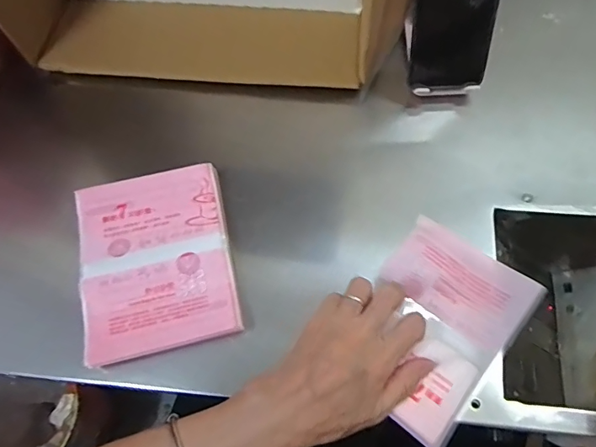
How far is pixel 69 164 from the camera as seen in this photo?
62.9cm

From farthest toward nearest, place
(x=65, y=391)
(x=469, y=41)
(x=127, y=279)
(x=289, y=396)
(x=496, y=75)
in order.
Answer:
1. (x=65, y=391)
2. (x=496, y=75)
3. (x=469, y=41)
4. (x=127, y=279)
5. (x=289, y=396)

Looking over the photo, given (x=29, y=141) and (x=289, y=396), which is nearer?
(x=289, y=396)

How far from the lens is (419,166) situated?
1.582 feet

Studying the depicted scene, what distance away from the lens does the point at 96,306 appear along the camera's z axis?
397 mm

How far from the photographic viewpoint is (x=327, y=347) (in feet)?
1.136

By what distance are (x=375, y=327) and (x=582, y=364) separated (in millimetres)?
314

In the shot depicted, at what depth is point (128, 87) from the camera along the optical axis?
22.37 inches

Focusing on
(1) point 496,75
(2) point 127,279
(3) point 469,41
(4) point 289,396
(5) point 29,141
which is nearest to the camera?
(4) point 289,396

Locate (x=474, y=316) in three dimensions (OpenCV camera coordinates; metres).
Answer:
(0.152, 0.080, 0.392)

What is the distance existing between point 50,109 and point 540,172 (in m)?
0.531

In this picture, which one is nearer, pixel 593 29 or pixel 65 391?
pixel 593 29

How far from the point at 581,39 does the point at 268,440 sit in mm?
523

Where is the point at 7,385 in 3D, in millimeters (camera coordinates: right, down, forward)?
(-516, 290, 862)

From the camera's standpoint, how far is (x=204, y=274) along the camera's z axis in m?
0.408

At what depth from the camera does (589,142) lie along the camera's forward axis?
0.453m

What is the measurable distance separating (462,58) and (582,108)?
139 mm

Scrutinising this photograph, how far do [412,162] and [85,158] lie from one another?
1.394 ft

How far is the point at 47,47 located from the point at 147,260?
11.44 inches

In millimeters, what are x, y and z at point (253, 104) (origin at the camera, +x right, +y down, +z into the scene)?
(-62, -171, 689)

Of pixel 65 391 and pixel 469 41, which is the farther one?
pixel 65 391

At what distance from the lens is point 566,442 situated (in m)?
0.421

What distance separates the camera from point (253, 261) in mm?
809
